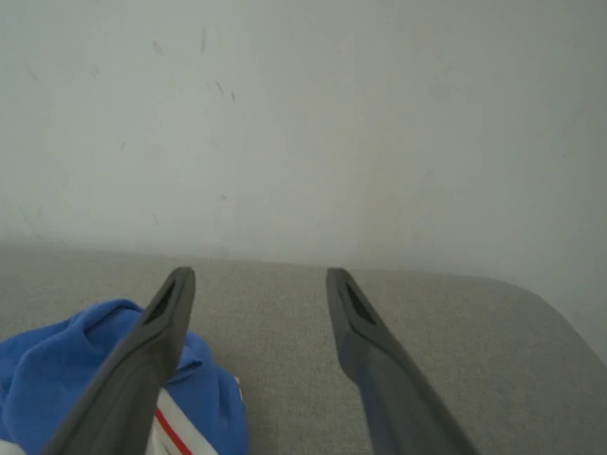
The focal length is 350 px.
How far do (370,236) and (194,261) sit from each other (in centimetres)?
27.5

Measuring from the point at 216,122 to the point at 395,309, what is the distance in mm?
340

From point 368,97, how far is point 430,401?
1.461 feet

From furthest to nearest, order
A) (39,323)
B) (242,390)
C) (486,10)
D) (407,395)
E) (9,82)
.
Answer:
(9,82)
(486,10)
(39,323)
(242,390)
(407,395)

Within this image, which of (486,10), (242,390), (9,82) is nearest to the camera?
(242,390)

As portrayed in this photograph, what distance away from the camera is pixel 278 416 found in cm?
26.5

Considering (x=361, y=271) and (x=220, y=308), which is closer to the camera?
(x=220, y=308)

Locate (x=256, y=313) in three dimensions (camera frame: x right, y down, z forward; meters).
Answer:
(-0.051, 0.093, 0.368)

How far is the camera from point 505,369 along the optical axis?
336mm

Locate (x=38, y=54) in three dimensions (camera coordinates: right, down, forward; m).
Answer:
(-0.375, -0.248, 0.444)

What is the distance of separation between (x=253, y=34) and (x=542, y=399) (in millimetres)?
485

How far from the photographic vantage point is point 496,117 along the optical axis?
1.533 feet

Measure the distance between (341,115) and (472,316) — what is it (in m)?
0.291

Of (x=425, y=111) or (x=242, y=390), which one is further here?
(x=425, y=111)

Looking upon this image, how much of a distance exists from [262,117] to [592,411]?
0.464 m

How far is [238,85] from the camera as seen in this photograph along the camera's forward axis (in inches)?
18.09

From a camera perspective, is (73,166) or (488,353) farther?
(73,166)

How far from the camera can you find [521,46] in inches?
16.82

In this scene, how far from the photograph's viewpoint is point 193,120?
1.588 ft

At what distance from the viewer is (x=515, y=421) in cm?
28.8

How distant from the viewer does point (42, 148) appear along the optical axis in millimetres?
515

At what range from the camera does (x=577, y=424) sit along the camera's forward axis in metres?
0.294

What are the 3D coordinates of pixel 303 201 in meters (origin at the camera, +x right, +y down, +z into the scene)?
(-0.002, -0.039, 0.541)
